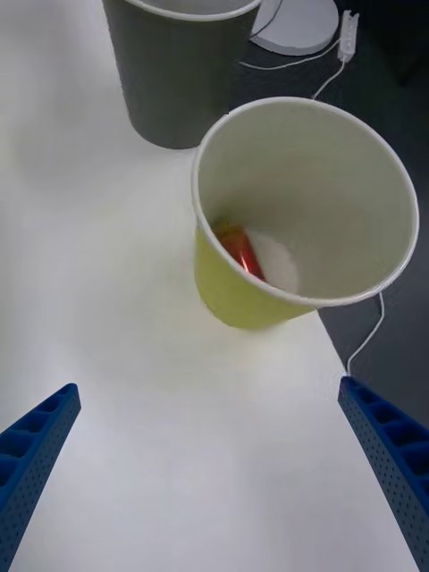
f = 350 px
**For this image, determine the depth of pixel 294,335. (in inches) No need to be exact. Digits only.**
20

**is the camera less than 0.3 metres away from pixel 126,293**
no

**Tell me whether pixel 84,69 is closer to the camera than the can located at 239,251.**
no

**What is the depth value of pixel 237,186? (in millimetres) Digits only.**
430

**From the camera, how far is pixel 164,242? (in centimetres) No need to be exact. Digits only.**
52

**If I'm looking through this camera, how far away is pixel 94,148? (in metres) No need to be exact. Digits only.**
0.56

